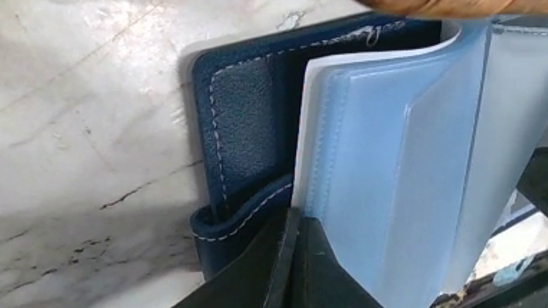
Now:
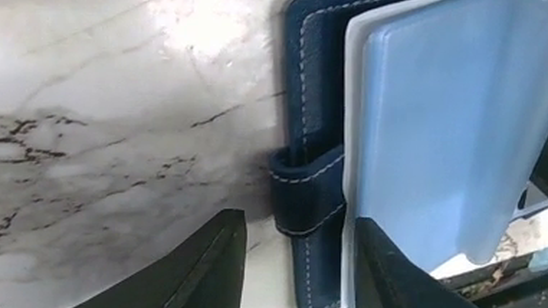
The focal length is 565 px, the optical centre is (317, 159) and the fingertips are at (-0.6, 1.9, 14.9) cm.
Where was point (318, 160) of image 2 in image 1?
[242, 209]
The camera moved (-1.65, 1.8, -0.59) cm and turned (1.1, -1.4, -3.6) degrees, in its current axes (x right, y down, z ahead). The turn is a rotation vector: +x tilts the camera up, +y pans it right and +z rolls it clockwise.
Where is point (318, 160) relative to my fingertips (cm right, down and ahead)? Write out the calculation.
Match in image 1: (242, 209)
Lens distortion: small
Corrected for the turn = (242, 209) rotated by (-1.1, 1.4, 3.6) degrees = (253, 215)
Shift in x = 253 − 318 = -65 px
Pixels from centre = 253 − 317 = -64 px
Depth = (focal length × move right − pixels from centre × move ahead) / shift = (565 × (-1.65) − (-64) × (-0.59)) / (-65) = (-932.25 − 37.76) / (-65) = -970.01 / (-65) = 14.9 cm
Right of the camera = (x − centre x) × depth / focal length = (318 − 317) × 14.9 / 565 = 0.0 cm
Down from the camera = (y − centre y) × depth / focal length = (160 − 159) × 14.9 / 565 = 0.0 cm
Offset = (right, down, depth) − fingertips = (0.0, 0.0, 14.9) − (-0.6, 1.9, 14.9) = (0.6, -1.9, 0.0) cm
Between the fingers? maybe
